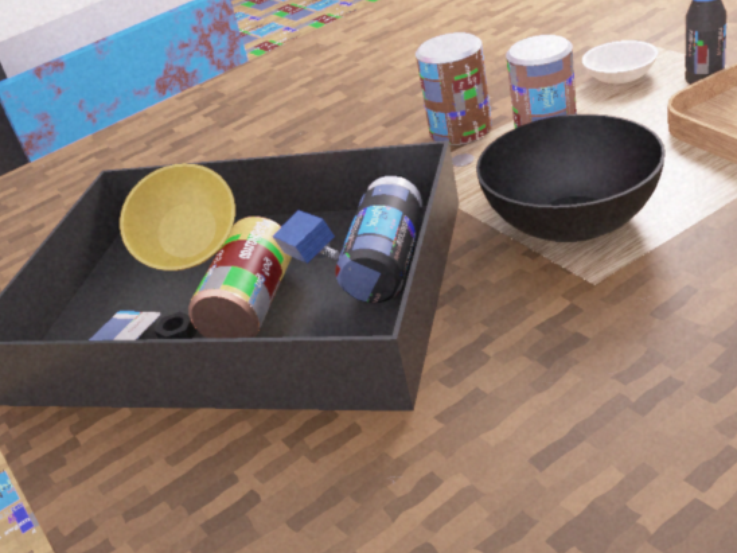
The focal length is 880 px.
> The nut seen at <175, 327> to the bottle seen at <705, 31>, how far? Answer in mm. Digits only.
657
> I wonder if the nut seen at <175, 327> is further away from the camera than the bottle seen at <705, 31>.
No.
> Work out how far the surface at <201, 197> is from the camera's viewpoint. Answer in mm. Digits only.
875
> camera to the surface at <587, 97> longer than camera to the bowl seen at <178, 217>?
Yes.
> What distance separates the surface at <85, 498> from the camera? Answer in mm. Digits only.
690
